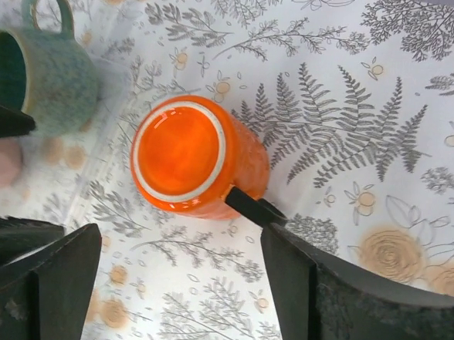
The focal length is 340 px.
- need to line the fingers up with the orange mug near (200, 166), which way, left or right?
- Right
- Measured only along the gripper's pointing direction, how far away from the fingertips is the orange mug near (200, 166) (mm)?
- 69 mm
